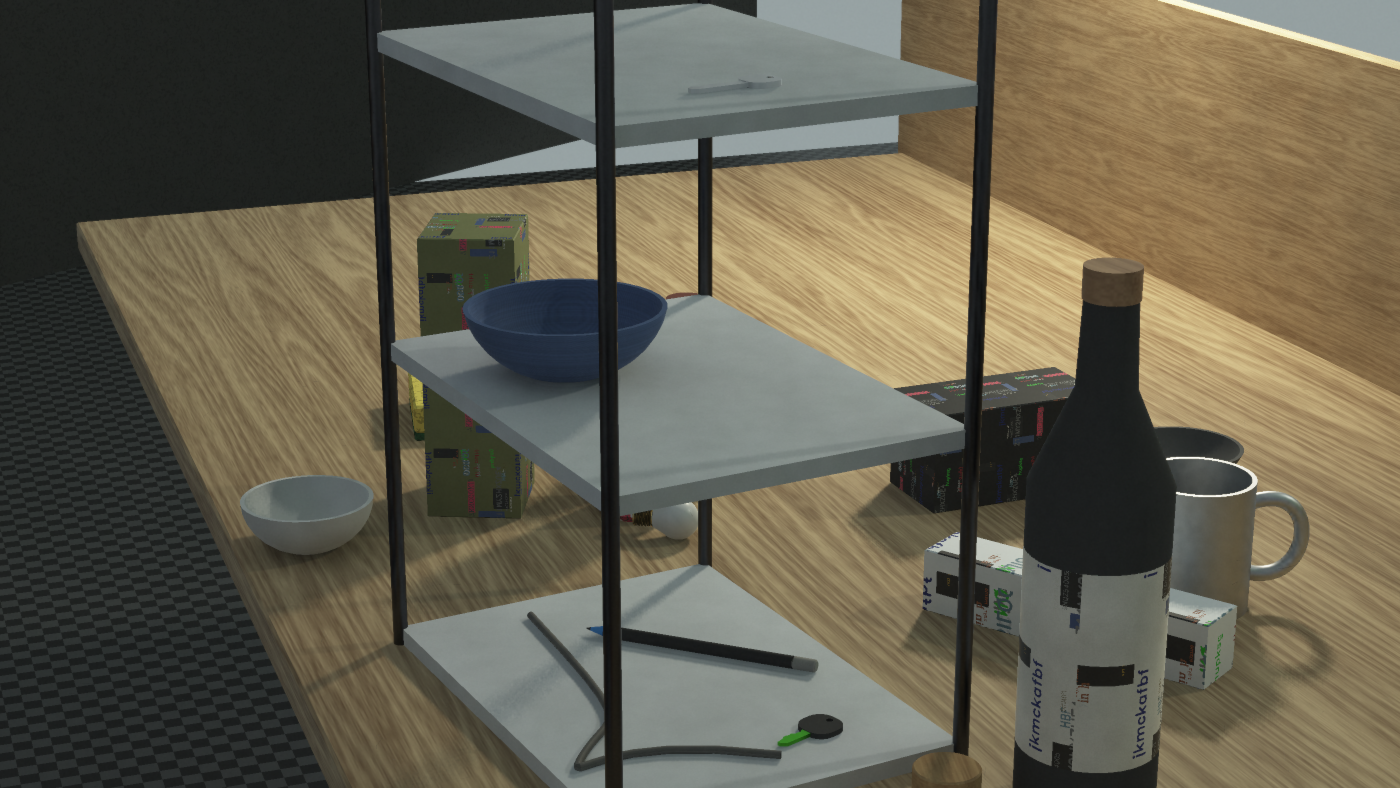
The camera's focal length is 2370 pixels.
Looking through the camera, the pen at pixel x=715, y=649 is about 1.4 meters away.
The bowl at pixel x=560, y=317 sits 1.4 meters from the camera.
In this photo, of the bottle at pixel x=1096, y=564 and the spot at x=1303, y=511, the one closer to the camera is the bottle at pixel x=1096, y=564.
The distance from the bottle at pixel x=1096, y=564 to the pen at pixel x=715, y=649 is 0.3 meters.
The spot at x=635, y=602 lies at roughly 1.5 meters from the camera.
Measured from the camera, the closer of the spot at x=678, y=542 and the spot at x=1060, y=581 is the spot at x=1060, y=581.
